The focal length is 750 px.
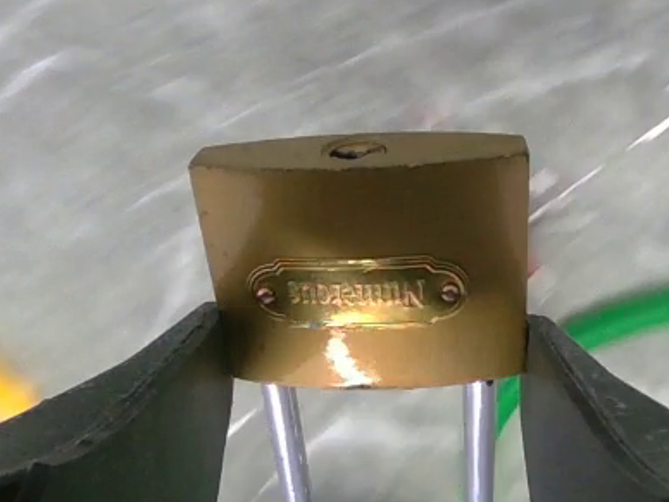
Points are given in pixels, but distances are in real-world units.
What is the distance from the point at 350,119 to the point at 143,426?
0.215m

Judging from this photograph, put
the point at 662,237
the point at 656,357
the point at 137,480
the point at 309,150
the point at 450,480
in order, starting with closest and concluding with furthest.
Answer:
the point at 137,480
the point at 309,150
the point at 662,237
the point at 656,357
the point at 450,480

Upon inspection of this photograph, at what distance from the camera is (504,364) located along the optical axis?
129 mm

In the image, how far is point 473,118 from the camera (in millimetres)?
267

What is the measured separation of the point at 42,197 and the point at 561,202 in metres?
0.287

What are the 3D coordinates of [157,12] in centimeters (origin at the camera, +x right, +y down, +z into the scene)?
(-7.2, -9.8, 31.5)

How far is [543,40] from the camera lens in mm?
239

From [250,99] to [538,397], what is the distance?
0.733 ft

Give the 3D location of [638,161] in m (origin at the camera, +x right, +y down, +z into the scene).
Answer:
(0.104, -0.031, 0.244)

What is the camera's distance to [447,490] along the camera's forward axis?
15.19 inches

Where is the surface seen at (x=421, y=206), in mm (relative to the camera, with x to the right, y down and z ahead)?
(14, -7, 119)

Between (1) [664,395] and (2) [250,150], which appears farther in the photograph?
(1) [664,395]

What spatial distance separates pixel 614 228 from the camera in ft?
0.858

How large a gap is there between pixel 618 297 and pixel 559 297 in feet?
0.076

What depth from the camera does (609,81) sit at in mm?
235

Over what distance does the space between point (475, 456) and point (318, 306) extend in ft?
0.187

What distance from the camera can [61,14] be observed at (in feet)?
1.123

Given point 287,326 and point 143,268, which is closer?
point 287,326

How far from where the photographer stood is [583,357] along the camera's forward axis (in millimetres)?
112

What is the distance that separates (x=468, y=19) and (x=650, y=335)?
13.8cm

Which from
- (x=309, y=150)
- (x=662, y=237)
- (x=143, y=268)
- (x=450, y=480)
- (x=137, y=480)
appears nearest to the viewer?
(x=137, y=480)

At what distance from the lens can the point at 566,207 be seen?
26.7cm

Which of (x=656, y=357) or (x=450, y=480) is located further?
(x=450, y=480)
